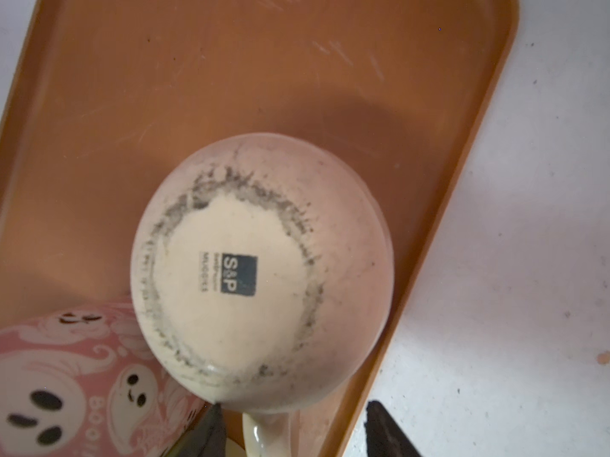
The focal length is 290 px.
Question: Moving the cream mug at (260, 269) horizontally to reach the ghost-print pink mug at (30, 398): right or left?
Answer: left

Question: In the image, does the ghost-print pink mug at (30, 398) appear up or down from the cream mug at (260, 269)?
Answer: down

Question: If the gripper travels 0.7 inches the way it's pointing, do its fingertips stop short of the point level with the cream mug at (260, 269)?
Answer: no

